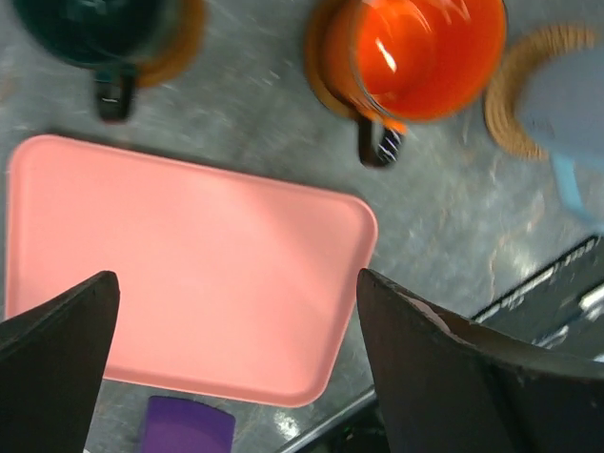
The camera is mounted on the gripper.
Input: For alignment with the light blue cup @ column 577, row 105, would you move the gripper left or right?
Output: right
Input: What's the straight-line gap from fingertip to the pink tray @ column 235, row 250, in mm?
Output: approximately 217 mm
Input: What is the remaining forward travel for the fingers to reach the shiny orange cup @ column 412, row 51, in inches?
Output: approximately 8.4 in
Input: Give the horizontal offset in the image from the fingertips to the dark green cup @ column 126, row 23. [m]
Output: left: 0.079 m
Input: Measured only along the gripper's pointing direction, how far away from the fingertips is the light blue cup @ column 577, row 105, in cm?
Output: approximately 12.7 cm
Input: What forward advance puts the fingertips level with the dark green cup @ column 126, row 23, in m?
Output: approximately 0.220 m
